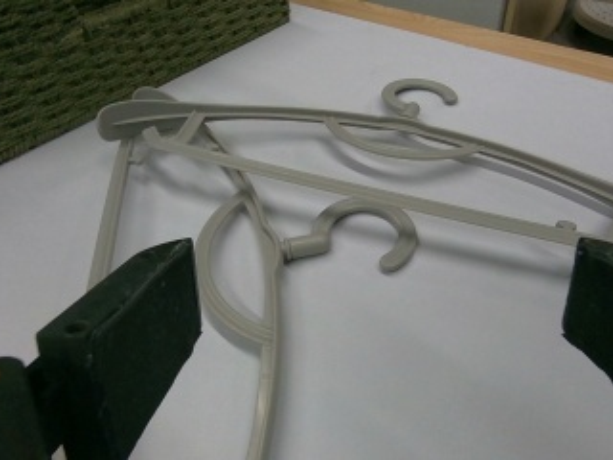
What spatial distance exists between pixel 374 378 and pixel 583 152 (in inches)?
8.84

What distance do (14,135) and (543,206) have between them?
1.347ft

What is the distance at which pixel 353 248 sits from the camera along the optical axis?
25.2 centimetres

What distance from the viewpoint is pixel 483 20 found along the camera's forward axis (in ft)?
4.385

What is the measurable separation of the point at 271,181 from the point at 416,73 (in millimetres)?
189

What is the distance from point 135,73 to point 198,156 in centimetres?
18.2

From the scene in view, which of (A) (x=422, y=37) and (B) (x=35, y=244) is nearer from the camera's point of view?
(B) (x=35, y=244)

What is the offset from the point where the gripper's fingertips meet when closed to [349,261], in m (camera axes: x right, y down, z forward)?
(0.007, 0.012, 0.135)

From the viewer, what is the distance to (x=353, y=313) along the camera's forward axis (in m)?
0.221

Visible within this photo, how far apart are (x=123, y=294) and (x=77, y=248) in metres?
0.245

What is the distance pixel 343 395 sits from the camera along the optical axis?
0.632ft

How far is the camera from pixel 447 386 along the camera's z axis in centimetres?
18.8

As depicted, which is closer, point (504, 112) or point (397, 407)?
point (397, 407)

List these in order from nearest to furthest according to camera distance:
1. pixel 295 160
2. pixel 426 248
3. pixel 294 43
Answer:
pixel 426 248 → pixel 295 160 → pixel 294 43

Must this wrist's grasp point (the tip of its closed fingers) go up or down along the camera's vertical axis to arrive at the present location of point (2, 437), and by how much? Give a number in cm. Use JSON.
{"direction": "down", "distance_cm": 1.8}

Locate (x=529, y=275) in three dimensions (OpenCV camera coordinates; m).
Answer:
(0.124, 0.025, 0.220)

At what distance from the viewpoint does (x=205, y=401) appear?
0.201 meters

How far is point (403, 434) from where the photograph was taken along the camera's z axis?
0.177 meters

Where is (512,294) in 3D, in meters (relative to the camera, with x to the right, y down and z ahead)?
(0.111, 0.035, 0.214)

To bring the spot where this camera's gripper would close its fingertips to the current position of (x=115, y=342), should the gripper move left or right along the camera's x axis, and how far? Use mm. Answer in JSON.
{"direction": "left", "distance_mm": 49}

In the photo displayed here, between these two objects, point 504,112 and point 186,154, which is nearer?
point 186,154

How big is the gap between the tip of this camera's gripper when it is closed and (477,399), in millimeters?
115

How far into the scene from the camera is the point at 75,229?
301 mm

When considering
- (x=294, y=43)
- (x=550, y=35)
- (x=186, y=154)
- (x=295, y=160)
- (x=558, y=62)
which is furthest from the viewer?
(x=550, y=35)

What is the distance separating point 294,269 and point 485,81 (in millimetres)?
255

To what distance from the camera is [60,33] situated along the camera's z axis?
1.165 ft

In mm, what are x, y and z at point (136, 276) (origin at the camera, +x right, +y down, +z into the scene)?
(-30, 9, 78)
